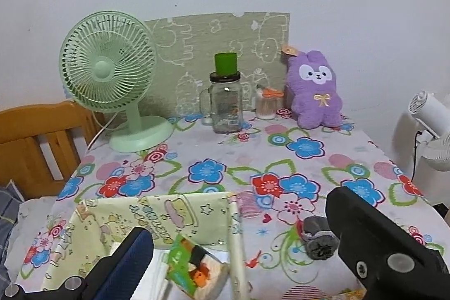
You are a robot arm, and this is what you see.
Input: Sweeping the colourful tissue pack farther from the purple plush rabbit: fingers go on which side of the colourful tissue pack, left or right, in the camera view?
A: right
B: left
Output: A: right
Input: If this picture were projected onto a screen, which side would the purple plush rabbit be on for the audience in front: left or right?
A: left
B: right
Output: B: right
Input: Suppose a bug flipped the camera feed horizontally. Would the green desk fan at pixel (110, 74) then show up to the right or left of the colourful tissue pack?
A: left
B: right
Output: B: right
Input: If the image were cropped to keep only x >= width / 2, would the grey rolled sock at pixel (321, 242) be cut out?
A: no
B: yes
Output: A: no
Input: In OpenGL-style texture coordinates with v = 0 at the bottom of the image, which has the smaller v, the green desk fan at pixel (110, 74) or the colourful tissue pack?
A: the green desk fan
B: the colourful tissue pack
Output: B: the colourful tissue pack
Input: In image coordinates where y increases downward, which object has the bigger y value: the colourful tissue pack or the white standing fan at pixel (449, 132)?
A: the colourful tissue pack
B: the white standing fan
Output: A: the colourful tissue pack
